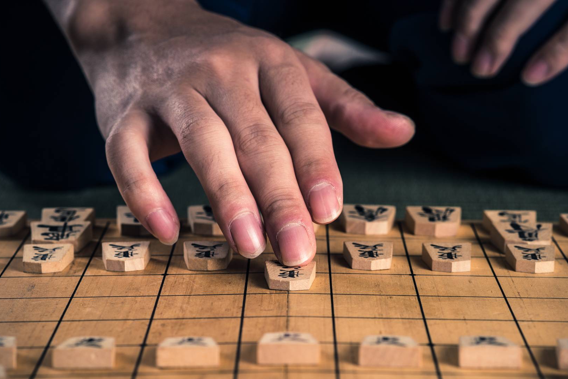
Operator: If I'm looking through this camera, how far away is the pentagonal wooden piece at (446, 257)? A rough figure will do.
Robot: About 413 mm
